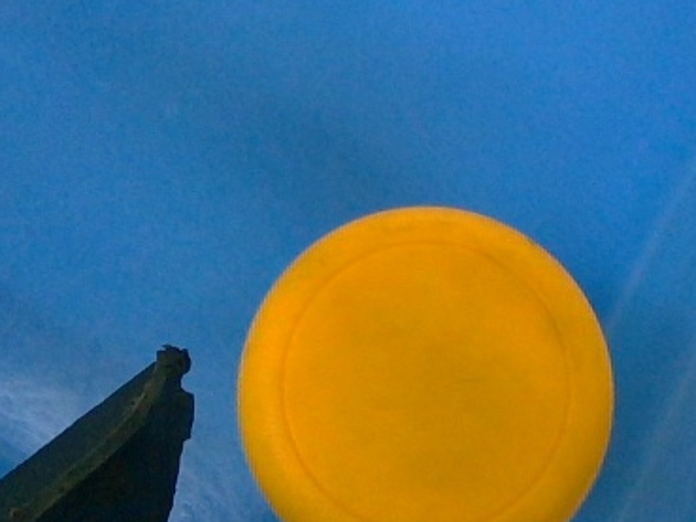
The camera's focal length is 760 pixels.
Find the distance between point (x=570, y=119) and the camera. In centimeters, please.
About 16.4 centimeters.
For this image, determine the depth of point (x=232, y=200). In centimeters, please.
Its depth is about 16.6 centimeters.
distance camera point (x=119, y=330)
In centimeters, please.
That's 16.1 centimeters.
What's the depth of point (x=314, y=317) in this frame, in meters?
About 0.082 meters.
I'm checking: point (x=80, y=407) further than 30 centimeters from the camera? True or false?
false
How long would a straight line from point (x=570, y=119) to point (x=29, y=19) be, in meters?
Around 0.128 meters, point to point.
